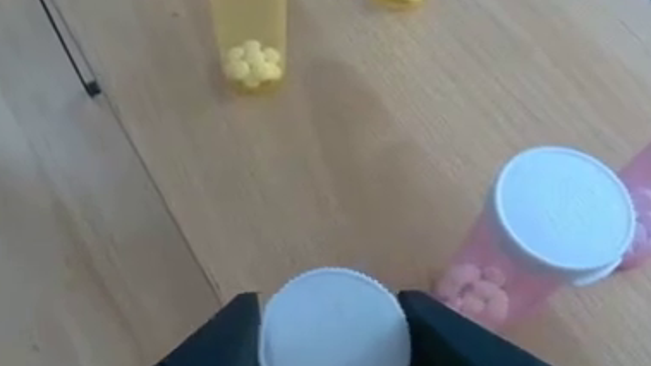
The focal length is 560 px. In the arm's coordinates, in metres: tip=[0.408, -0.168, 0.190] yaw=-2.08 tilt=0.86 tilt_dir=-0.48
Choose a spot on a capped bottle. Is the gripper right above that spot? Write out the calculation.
Capped bottle: pixel (337, 344)
Where the gripper would land: (337, 313)
Gap right in the image ≈ 0.000 m
Gap up in the image ≈ -0.009 m
Image right, in the arm's axes = (cos(yaw), sin(yaw)) = (cos(-2.08), sin(-2.08)) = (-0.487, -0.873)
Image up, in the arm's axes = (-sin(yaw), cos(yaw)) = (0.873, -0.487)
Move = gap right * image right + gap up * image up = 0.000 * (-0.487, -0.873) + (-0.009) * (0.873, -0.487) = (-0.008, 0.004) m
New position = tip + move = (0.408, -0.168) + (-0.008, 0.004) = (0.400, -0.164) m
Length of the move = sqrt((-0.008)^2 + 0.004^2) = 0.009 m
Lined up (within 0.02 m)? 0.009 < 0.02, so yes
